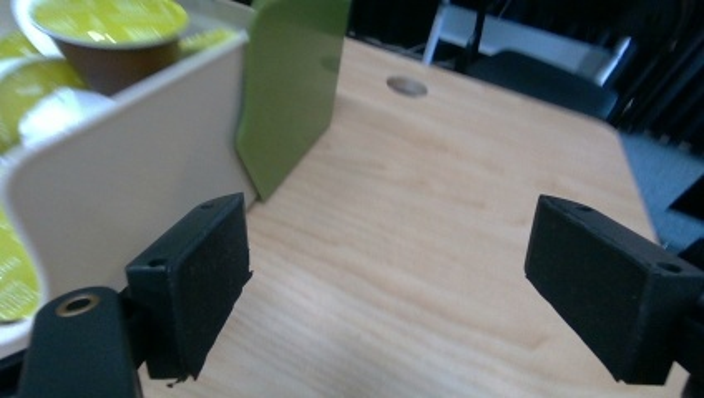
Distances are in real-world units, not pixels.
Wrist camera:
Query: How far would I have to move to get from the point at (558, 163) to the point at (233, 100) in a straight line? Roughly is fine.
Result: The vector from the point at (558, 163) to the point at (233, 100) has a length of 31 cm.
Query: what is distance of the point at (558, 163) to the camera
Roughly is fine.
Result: From where the picture was taken, the point at (558, 163) is about 35 cm away.
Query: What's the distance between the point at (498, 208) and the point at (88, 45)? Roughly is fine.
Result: The estimated distance from the point at (88, 45) to the point at (498, 208) is 27 cm.
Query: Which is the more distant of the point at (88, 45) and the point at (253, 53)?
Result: Of the point at (88, 45) and the point at (253, 53), the more distant from the viewpoint is the point at (253, 53).
